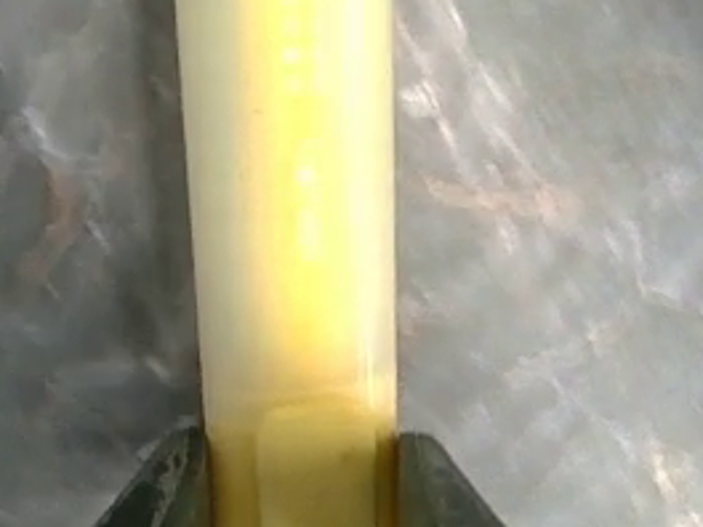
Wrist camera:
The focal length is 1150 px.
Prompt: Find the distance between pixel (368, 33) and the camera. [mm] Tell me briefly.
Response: Somewhere near 123 mm.

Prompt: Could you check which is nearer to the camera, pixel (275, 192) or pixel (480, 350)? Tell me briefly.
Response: Pixel (275, 192) sits closer.

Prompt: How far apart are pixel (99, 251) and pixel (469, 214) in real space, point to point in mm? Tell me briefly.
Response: 48 mm

